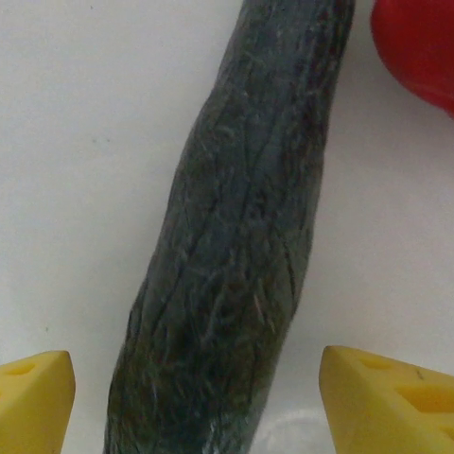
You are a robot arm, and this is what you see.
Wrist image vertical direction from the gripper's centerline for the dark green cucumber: Up.
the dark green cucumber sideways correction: 0.3 inches right.
